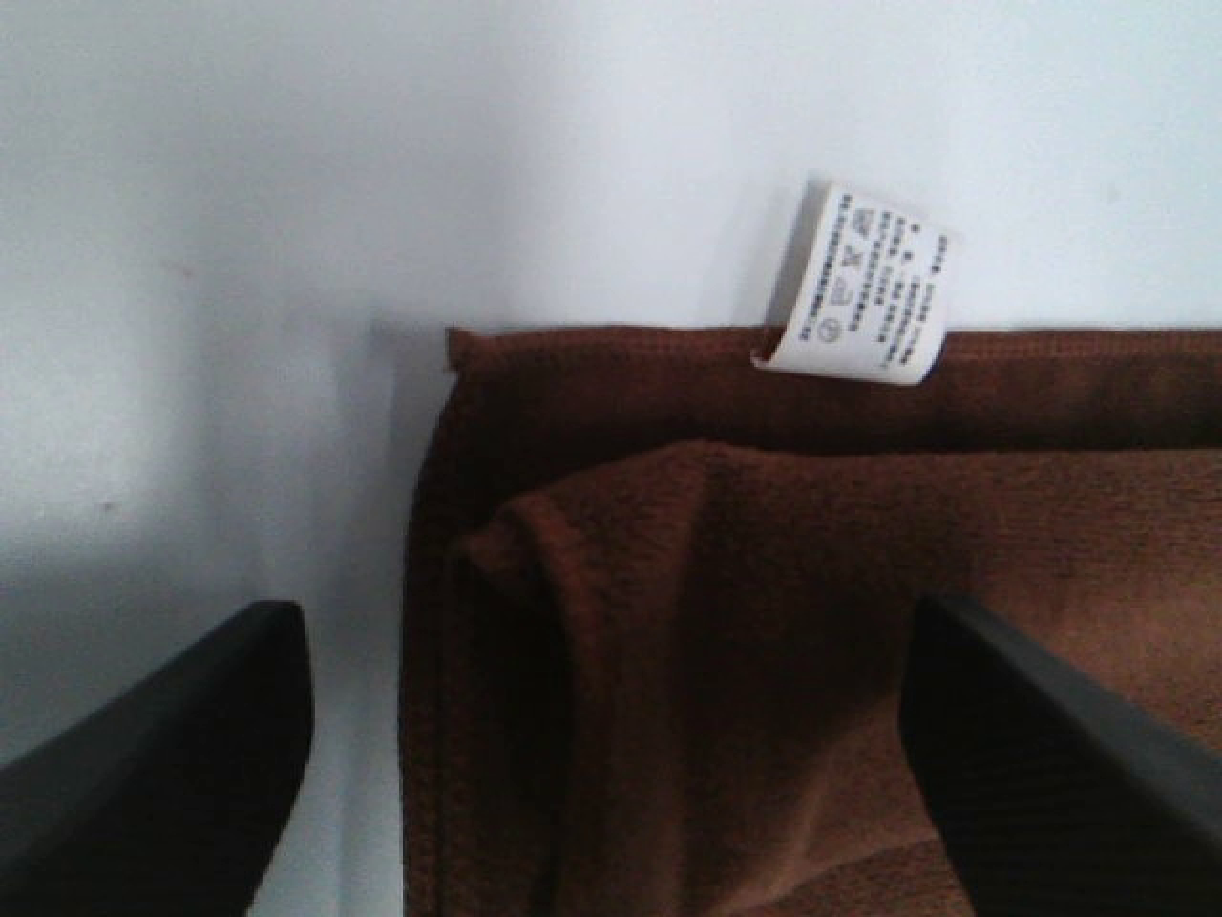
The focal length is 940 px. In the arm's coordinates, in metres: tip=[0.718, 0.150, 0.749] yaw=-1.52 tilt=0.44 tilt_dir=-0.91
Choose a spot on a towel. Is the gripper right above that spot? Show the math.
Towel: pixel (802, 633)
Where the gripper would land: (606, 664)
Gap right in the image ≈ 0.026 m
Gap up in the image ≈ 0.003 m
Image right, in the arm's axes = (cos(yaw), sin(yaw)) = (cos(-1.52), sin(-1.52)) = (0.051, -0.999)
Image up, in the arm's axes = (-sin(yaw), cos(yaw)) = (0.999, 0.051)
Move = gap right × image right + gap up × image up = 0.026 × (0.051, -0.999) + 0.003 × (0.999, 0.051) = (0.004, -0.026) m
New position = tip + move = (0.718, 0.150) + (0.004, -0.026) = (0.722, 0.124) m
Length of the move = √(0.004² + (-0.026)²) = 0.026 m
Lined up (within 0.02 m)? 0.026 ≥ 0.02, so no
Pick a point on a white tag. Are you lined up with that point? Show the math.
White tag: pixel (860, 287)
Where the gripper would land: (606, 664)
Gap right in the image ≈ 0.057 m
Gap up in the image ≈ 0.050 m
Image right, in the arm's axes = (cos(yaw), sin(yaw)) = (cos(-1.52), sin(-1.52)) = (0.051, -0.999)
Image up, in the arm's axes = (-sin(yaw), cos(yaw)) = (0.999, 0.051)
Move = gap right × image right + gap up × image up = 0.057 × (0.051, -0.999) + 0.050 × (0.999, 0.051) = (0.053, -0.054) m
New position = tip + move = (0.718, 0.150) + (0.053, -0.054) = (0.771, 0.096) m
Length of the move = √(0.053² + (-0.054)²) = 0.076 m
Lined up (within 0.02 m)? 0.076 ≥ 0.02, so no
